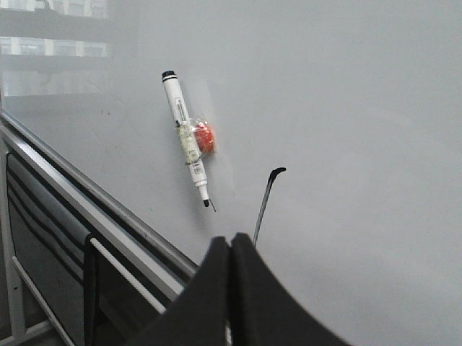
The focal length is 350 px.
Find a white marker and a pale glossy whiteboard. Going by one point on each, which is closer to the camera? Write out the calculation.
White marker: at (170, 82), depth ≈ 33.9 cm
Pale glossy whiteboard: at (339, 93), depth ≈ 24.8 cm
Depths: 24.8 < 33.9
Closer to the camera: pale glossy whiteboard
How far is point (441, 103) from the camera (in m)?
0.21
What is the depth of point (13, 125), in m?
0.76
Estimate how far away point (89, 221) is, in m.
0.56
